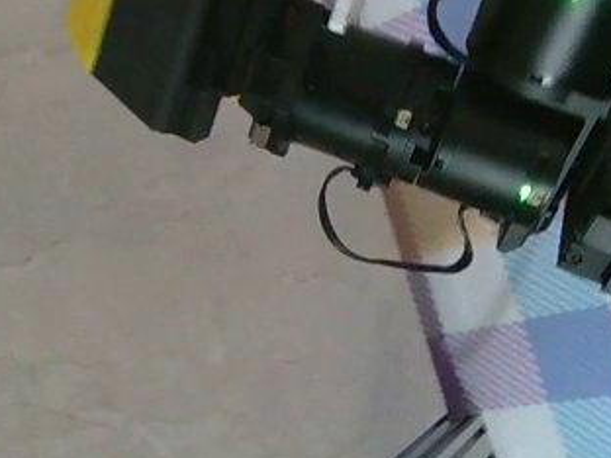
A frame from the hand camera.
The photo places point (x=355, y=77) at a depth of 30.1 centimeters.
The distance between the camera and point (x=463, y=365) comes out to 86.5 centimeters.
From where the picture was taken, point (x=400, y=57) is about 30.4 centimeters away.
Relative to the camera, point (x=108, y=12) sits at a depth of 26.8 centimeters.
From the viewpoint of this photo, point (x=339, y=91) is 30.2 centimeters away.
Point (x=386, y=134) has a depth from the camera of 30.4 centimeters.
In camera coordinates, point (x=63, y=130) has a depth of 47.7 centimeters.
Straight-line distance, point (x=386, y=134) to point (x=63, y=130): 25.5 centimeters.
